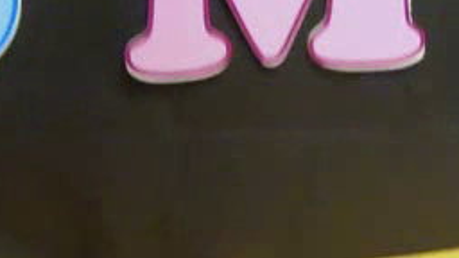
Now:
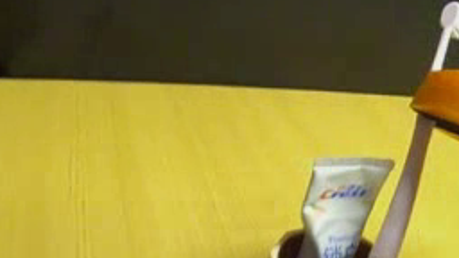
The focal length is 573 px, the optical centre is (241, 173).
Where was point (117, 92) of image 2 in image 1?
out of view
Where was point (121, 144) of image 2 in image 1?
out of view
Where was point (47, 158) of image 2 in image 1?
out of view
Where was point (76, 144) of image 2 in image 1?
out of view
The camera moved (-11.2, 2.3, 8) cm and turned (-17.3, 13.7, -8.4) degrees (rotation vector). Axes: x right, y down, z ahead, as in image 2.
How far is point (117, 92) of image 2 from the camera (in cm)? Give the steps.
Match in image 1: out of view, so can't triangulate
Depth by eye ≈ 65.9 cm
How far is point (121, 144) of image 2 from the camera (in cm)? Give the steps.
Match in image 1: out of view, so can't triangulate
Depth by eye ≈ 56.2 cm
